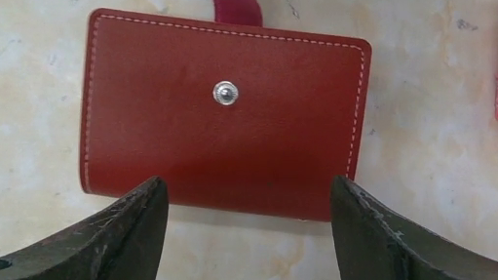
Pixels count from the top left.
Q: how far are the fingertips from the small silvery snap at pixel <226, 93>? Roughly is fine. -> 4 cm
